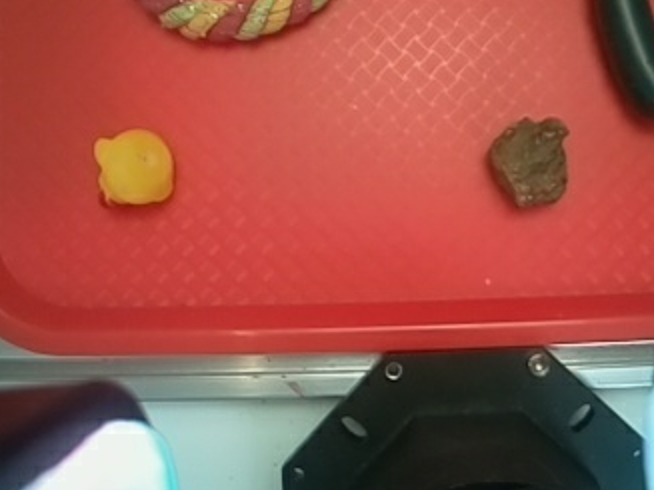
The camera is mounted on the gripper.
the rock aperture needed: 3.0 centimeters.
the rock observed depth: 25.1 centimeters.
